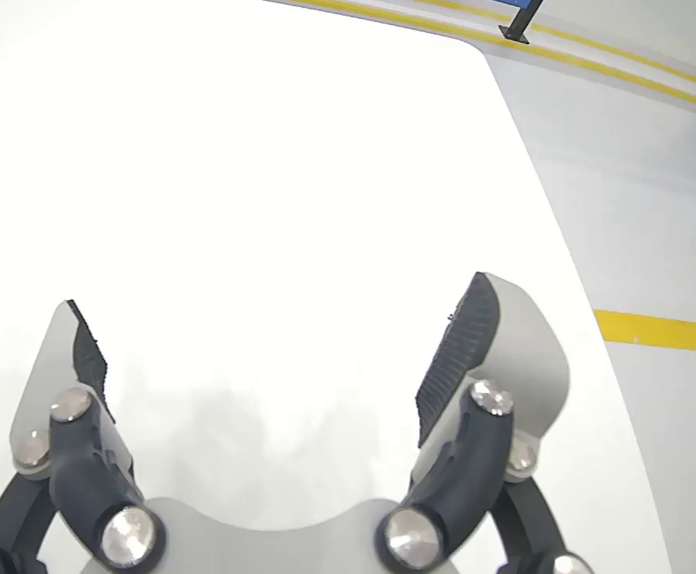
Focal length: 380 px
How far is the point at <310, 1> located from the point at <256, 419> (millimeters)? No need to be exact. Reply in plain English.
It's about 2009 millimeters.
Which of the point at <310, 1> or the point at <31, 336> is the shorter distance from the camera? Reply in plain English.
It looks like the point at <31, 336> is nearer.
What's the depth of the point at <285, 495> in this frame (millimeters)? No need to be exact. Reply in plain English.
Maybe 174 millimeters.
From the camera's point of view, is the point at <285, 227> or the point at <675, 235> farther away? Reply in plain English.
It's the point at <675, 235>.
